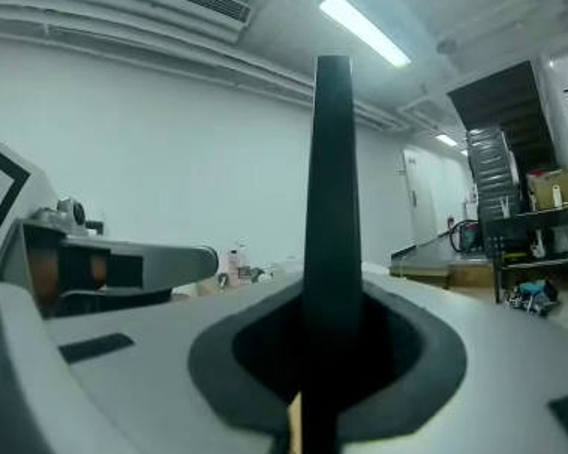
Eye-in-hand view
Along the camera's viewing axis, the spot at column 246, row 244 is 2.159 m out.
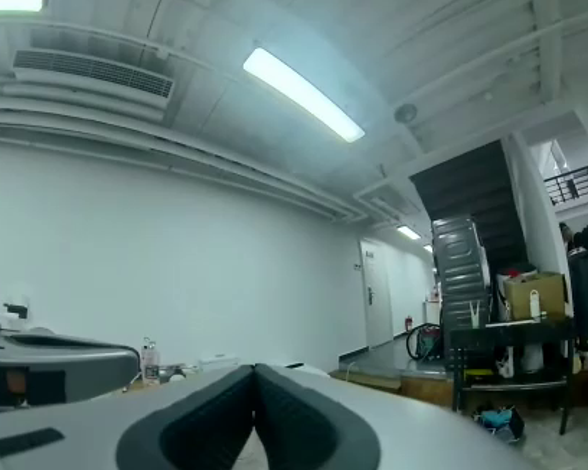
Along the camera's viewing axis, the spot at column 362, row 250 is 4.014 m out.
